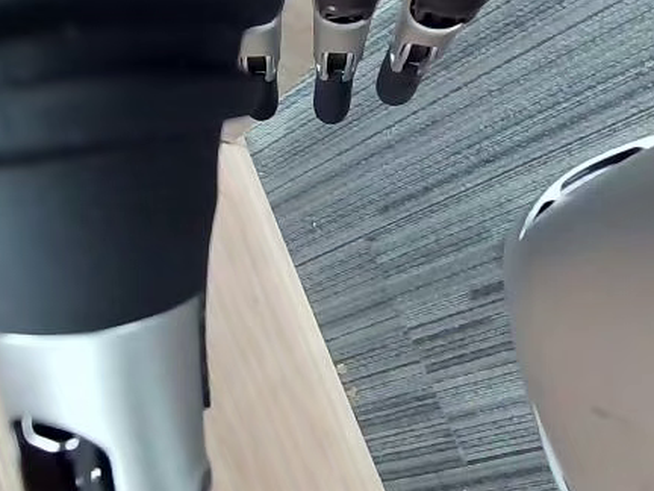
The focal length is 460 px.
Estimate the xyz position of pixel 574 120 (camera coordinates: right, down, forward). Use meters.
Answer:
(0.272, -0.141, 0.545)

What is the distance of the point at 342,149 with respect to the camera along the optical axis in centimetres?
63.3

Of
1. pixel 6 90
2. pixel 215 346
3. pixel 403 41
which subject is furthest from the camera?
pixel 215 346

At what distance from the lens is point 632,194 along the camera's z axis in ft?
0.575

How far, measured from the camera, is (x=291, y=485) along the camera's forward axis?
2.034ft

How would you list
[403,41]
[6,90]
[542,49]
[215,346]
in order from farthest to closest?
[215,346] → [542,49] → [403,41] → [6,90]

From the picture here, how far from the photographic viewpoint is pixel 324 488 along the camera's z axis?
60.7cm

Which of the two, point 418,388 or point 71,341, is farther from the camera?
point 418,388

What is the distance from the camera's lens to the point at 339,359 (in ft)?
2.164

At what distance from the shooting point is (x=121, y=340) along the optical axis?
0.056 meters

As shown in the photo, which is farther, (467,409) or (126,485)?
(467,409)

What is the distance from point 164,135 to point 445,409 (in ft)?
2.066

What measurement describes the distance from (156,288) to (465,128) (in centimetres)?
57.5

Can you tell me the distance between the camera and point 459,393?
611 mm

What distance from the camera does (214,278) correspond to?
63.6cm

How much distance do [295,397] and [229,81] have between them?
596mm

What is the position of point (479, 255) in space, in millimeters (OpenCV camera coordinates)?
(182, 11, 590)

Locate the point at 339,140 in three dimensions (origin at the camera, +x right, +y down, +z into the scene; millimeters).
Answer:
(16, -146, 633)

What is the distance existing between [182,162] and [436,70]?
588 millimetres

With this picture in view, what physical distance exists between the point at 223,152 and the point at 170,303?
1.972 ft

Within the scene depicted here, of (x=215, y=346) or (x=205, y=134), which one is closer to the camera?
(x=205, y=134)

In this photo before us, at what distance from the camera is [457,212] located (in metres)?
0.593

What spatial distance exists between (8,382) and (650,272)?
0.590ft
